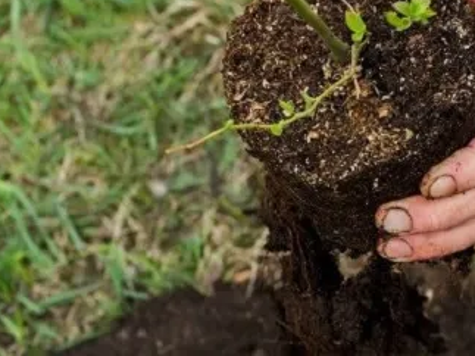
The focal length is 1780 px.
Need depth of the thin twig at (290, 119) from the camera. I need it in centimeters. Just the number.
89
